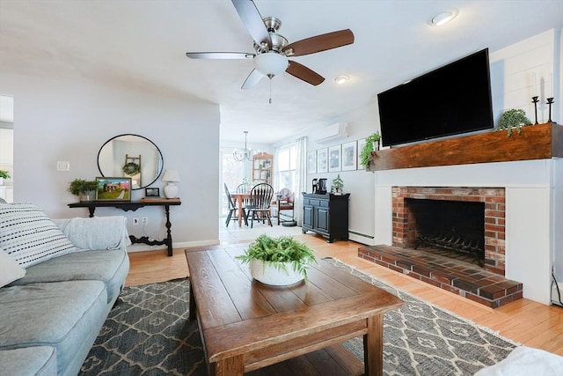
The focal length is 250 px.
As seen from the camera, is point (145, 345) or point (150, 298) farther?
point (150, 298)

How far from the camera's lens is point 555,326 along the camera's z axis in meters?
1.73

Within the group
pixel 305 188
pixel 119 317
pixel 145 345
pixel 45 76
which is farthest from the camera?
pixel 305 188

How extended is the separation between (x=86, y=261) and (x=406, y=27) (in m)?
2.89

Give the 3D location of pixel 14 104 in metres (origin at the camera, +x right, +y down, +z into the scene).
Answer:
(-3.23, -1.01, 3.05)

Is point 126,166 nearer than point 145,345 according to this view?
No

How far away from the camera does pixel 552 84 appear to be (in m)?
2.08

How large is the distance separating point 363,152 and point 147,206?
3.22 metres

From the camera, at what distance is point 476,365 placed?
1.34m

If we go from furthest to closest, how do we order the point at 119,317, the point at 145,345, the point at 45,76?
the point at 45,76, the point at 119,317, the point at 145,345

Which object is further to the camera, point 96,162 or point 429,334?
point 96,162

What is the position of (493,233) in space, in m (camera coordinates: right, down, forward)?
(2.01, 0.43, 2.40)

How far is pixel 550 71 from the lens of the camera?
210 centimetres

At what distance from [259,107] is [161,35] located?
6.94ft

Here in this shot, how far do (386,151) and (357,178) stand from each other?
97 centimetres

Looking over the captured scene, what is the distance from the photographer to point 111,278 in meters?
1.47

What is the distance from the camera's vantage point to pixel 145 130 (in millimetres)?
3623

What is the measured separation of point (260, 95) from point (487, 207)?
297 cm

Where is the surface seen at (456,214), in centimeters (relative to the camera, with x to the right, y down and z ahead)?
(203, 31, 292)

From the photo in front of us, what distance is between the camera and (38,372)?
2.44ft

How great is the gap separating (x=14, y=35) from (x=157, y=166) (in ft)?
6.13

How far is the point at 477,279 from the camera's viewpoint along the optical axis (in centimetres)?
227

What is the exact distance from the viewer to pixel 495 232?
2.38m
